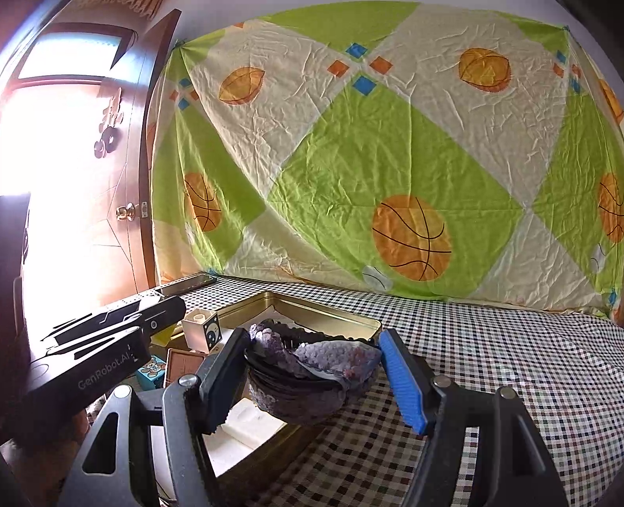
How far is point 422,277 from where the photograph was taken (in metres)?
0.424

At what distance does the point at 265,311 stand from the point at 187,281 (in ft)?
1.057

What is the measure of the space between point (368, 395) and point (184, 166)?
2.210 feet

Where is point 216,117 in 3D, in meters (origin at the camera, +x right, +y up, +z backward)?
(-0.244, 0.353, -0.515)

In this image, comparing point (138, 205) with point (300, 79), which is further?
point (138, 205)

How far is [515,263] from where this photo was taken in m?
0.341

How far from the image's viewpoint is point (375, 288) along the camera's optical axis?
49.3 centimetres

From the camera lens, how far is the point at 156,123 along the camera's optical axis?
0.581 metres

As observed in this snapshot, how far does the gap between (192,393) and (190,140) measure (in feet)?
2.251

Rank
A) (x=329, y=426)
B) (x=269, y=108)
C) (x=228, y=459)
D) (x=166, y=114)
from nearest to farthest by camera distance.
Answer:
1. (x=228, y=459)
2. (x=329, y=426)
3. (x=269, y=108)
4. (x=166, y=114)

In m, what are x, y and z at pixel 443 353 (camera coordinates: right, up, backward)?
(0.180, -0.134, -0.275)

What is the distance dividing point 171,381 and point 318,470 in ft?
0.484

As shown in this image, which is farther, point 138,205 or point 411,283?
point 138,205

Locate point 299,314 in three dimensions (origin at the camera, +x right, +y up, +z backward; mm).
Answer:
(-19, -92, -355)

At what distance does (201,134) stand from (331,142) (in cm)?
37.5

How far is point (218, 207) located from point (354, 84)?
429mm

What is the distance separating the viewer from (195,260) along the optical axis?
25.95 inches

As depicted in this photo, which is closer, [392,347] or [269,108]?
[392,347]

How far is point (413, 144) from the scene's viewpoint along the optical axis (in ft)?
1.254

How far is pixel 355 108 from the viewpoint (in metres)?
0.406

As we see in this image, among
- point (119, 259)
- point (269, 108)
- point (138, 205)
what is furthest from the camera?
point (119, 259)

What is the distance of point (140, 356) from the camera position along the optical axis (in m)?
0.087

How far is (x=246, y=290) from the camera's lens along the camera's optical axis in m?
0.531
